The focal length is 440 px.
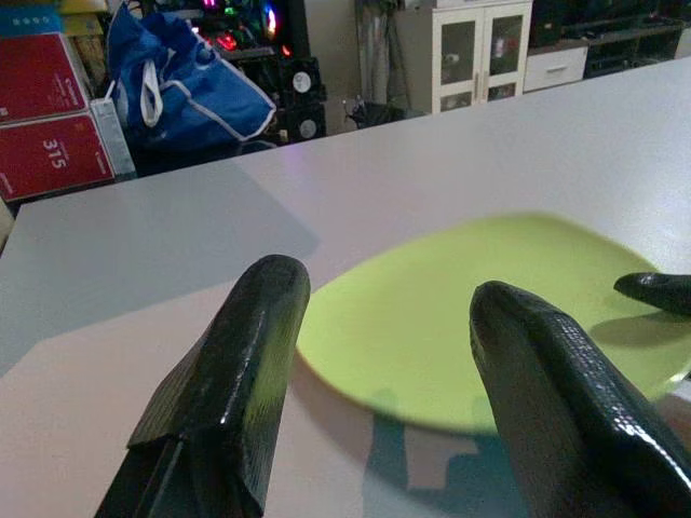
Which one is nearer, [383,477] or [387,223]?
[383,477]

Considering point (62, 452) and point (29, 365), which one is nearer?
point (62, 452)

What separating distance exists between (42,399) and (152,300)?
0.11 metres

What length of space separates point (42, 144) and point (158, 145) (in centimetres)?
17.3

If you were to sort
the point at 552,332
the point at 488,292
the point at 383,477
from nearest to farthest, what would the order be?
the point at 552,332, the point at 488,292, the point at 383,477

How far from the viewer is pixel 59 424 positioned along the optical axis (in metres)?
0.26

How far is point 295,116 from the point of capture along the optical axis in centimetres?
108.2

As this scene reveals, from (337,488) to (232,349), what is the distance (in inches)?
6.45

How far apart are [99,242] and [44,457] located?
29.2 centimetres

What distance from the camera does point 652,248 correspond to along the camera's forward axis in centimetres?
34.8

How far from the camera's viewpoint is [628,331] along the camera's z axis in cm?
23.1

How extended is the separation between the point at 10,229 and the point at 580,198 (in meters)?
0.74

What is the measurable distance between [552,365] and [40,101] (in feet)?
2.54

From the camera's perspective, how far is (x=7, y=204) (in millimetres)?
649

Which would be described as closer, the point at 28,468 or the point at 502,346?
the point at 502,346

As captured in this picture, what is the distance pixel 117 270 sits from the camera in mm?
417

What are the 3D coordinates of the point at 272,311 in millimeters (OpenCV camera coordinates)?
(-13, 9, 77)

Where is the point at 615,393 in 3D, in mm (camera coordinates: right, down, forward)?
(38, 19, 62)

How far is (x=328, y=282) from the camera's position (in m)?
0.34

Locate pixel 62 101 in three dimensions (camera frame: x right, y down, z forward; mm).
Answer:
(-422, -234, 642)

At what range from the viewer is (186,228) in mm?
486

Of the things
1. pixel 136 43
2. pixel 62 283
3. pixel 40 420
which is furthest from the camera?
pixel 136 43

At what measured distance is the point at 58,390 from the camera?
28.0 cm
